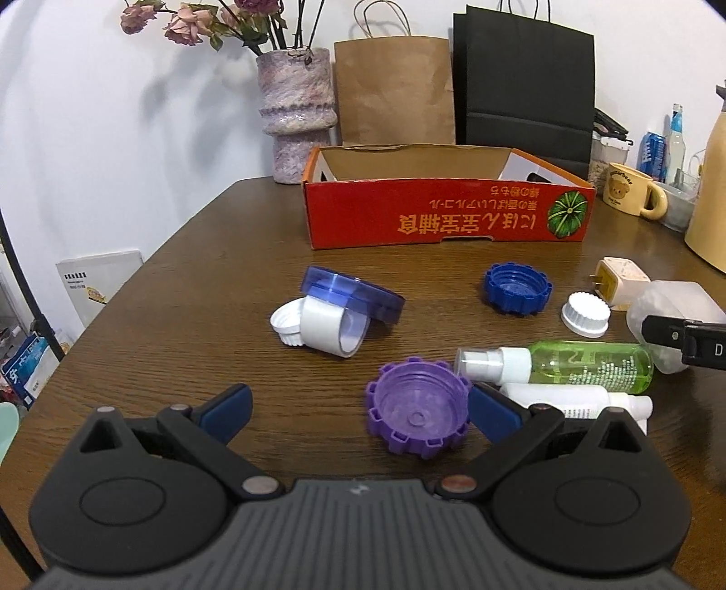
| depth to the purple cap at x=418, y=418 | 15 centimeters. |
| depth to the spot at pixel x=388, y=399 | 16 centimeters. |
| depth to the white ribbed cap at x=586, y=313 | 21 centimeters. |
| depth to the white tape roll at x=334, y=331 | 19 centimeters. |
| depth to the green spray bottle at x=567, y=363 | 16 centimeters. |
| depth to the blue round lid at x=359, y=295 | 19 centimeters. |
